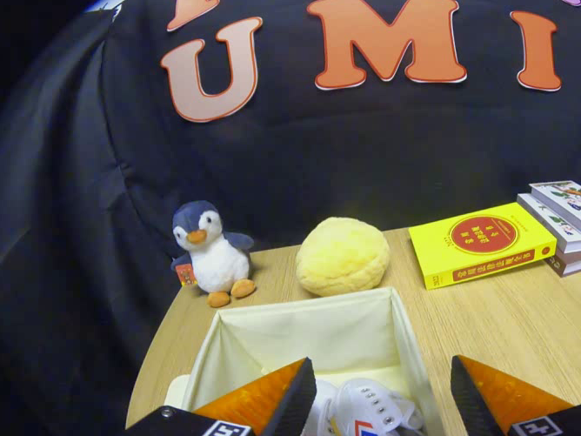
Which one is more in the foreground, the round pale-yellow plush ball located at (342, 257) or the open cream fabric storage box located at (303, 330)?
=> the open cream fabric storage box
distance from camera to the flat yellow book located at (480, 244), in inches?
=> 16.5 inches
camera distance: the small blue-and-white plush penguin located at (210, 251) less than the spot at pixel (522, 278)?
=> no
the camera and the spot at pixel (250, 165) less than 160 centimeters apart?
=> yes
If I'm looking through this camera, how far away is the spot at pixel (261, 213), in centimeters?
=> 82.1 centimeters
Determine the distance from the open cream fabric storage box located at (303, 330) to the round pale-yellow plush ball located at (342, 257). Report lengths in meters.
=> 0.181 meters
